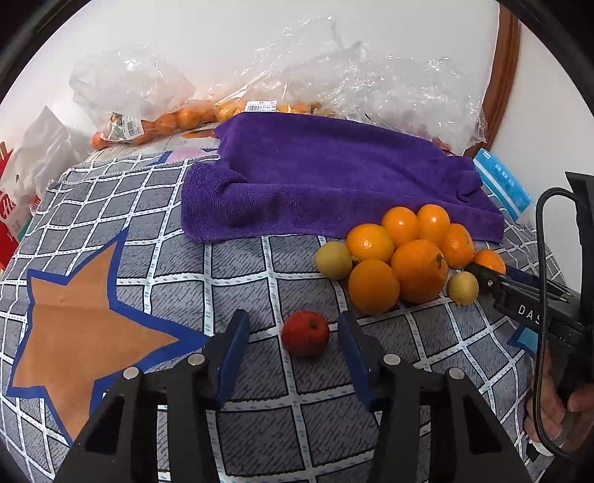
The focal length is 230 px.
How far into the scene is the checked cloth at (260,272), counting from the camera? ~144 millimetres
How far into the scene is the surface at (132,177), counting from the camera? ~204 millimetres
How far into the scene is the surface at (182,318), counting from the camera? ~115 millimetres
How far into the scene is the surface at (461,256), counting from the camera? ~157 millimetres
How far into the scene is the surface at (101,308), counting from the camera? ~108 millimetres
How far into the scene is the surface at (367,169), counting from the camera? ~256 millimetres
